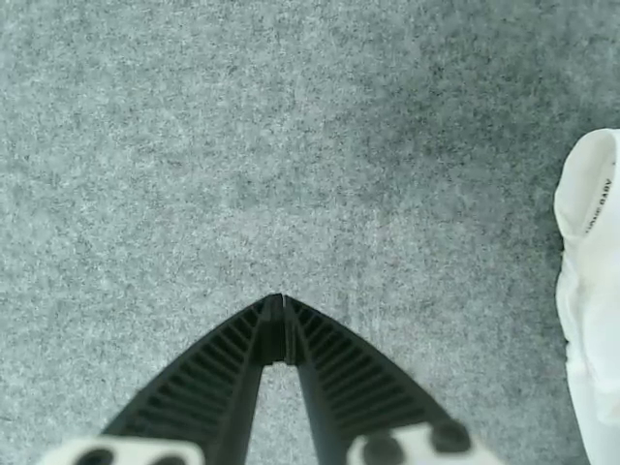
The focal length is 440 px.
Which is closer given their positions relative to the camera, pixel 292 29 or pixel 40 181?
pixel 292 29

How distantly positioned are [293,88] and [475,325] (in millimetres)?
153

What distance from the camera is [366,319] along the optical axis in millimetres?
233

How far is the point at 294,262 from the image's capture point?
0.235 metres

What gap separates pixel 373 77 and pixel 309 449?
8.02 inches

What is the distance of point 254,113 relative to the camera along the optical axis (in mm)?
229

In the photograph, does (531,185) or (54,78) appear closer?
(531,185)

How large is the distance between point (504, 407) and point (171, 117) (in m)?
0.233

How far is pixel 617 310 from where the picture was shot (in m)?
0.214

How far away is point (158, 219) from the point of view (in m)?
0.243

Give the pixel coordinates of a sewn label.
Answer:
(602,201)

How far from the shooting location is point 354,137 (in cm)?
22.2

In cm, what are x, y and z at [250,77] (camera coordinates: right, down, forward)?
(-3.0, -8.0, 22.7)

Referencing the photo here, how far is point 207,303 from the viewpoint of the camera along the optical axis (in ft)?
0.804

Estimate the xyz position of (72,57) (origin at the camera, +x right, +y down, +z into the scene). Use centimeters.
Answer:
(-12.8, -9.5, 23.9)

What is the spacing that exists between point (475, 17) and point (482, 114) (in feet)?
0.150

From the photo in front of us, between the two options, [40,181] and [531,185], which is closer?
[531,185]

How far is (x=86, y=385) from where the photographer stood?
0.860 ft
